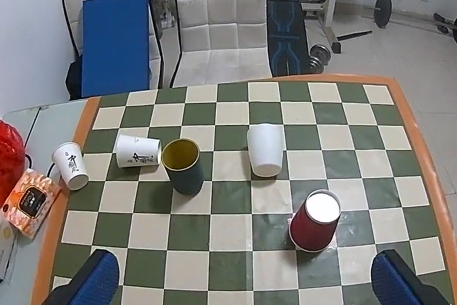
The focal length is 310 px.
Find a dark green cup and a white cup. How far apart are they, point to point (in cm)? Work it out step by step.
Dark green cup: at (180, 156), depth ≈ 58.3 cm
White cup: at (265, 140), depth ≈ 61.4 cm
Gap in the image plane ≈ 16.6 cm
Depth gap = 61.4 − 58.3 = 3.1 cm
Straight-line distance = √(gap in the image plane² + depth gap²) = √(16.6² + 3.1²) = 16.9 cm
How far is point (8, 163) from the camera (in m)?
0.597
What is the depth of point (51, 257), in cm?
53.7
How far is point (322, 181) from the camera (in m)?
0.638
